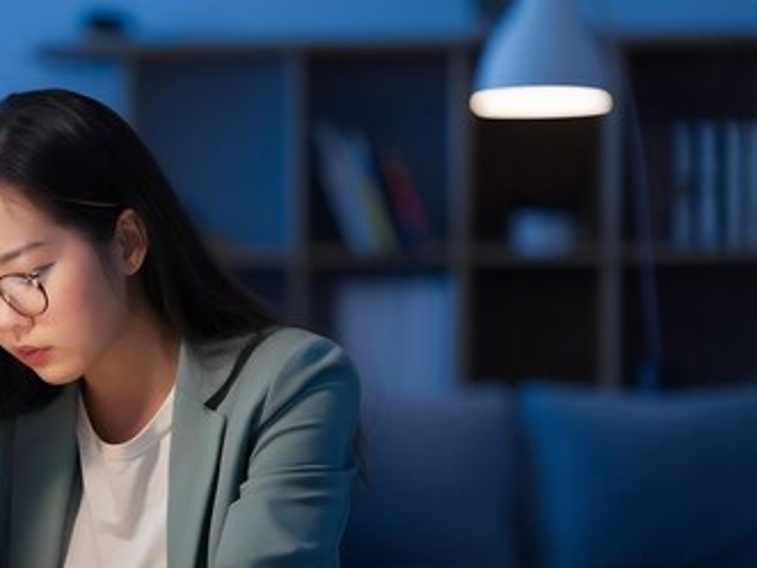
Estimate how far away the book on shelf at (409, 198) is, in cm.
585.7
